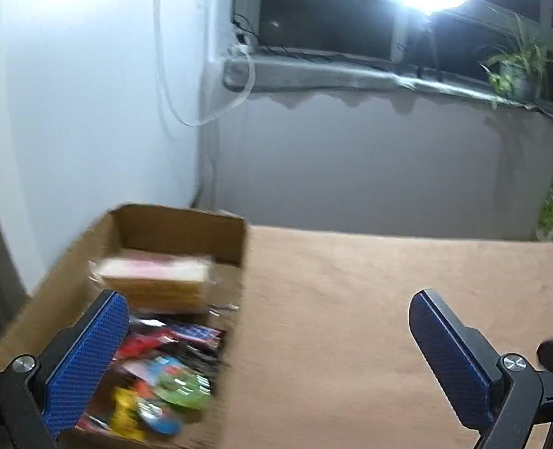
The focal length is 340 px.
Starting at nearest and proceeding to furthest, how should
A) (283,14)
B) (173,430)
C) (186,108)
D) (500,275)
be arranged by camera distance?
(173,430), (500,275), (186,108), (283,14)

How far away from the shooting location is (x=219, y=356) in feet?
0.839

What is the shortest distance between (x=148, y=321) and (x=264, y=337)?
0.107m

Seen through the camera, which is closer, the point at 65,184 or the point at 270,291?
the point at 65,184

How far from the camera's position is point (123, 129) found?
0.392 meters

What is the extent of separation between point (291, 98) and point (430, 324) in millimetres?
743

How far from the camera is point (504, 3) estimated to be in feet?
3.702

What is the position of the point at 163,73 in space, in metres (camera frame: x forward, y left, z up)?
(0.491, 0.188, 0.248)

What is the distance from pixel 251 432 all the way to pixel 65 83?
33.6 cm

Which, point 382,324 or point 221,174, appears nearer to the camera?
point 382,324

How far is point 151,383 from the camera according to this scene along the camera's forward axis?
214 mm

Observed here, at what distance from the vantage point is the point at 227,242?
0.371m

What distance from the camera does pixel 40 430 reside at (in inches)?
1.76

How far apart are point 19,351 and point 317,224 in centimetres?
79.5

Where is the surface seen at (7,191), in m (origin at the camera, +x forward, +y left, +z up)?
(0.189, 0.199, 0.020)

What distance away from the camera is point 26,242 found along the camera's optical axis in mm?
220

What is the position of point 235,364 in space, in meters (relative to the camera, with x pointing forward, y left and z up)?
(0.268, 0.034, -0.120)

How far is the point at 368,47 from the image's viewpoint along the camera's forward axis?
1.352 metres

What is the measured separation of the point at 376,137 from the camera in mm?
795

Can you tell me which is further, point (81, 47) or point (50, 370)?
point (81, 47)

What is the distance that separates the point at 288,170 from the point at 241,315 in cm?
57.7

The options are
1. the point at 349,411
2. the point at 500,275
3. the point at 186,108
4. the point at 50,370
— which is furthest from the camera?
the point at 186,108

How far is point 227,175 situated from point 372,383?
693 millimetres
